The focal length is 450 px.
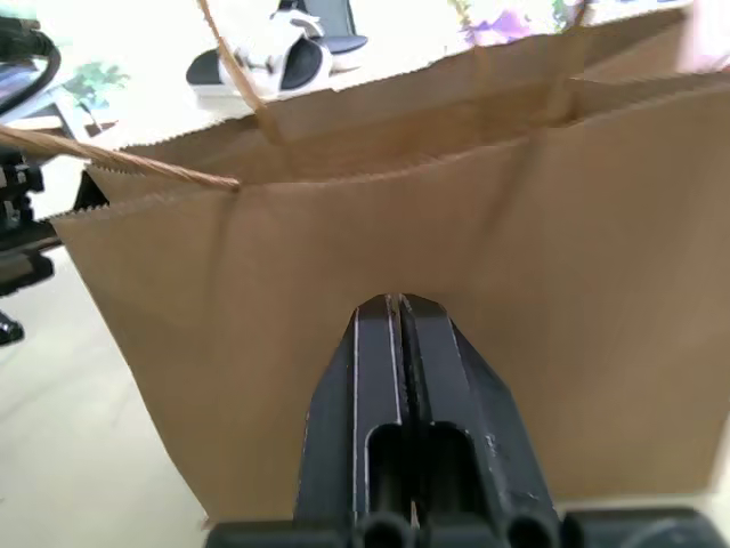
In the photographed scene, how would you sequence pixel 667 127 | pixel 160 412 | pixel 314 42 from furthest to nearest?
pixel 314 42 → pixel 160 412 → pixel 667 127

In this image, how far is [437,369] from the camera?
0.068 meters

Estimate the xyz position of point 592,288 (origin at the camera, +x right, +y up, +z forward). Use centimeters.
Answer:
(5.2, -0.3, 10.0)

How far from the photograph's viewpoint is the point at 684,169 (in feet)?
0.295

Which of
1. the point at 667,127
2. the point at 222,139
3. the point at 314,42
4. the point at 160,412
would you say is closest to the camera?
the point at 667,127

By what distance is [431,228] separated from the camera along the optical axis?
0.315ft

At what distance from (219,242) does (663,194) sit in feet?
0.321

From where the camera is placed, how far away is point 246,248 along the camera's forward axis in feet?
0.349

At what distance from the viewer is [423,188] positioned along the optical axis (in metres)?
0.093

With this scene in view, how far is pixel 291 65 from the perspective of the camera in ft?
1.910

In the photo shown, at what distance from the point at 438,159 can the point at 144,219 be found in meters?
0.071

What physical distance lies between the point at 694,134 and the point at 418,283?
0.062 meters

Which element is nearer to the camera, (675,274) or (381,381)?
(381,381)

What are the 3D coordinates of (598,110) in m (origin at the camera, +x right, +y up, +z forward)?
(0.056, 0.038, 0.104)

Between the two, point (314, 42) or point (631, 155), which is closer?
point (631, 155)

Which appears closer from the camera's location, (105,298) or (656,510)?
(656,510)

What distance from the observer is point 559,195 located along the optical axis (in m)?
0.092

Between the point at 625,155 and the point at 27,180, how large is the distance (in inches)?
7.94

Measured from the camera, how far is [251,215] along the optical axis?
0.103m

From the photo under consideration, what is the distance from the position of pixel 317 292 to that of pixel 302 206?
21 millimetres

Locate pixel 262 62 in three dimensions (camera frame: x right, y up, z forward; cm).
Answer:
(-12.4, 26.9, 56.9)

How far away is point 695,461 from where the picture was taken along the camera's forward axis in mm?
122

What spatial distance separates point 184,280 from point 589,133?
9.7 cm
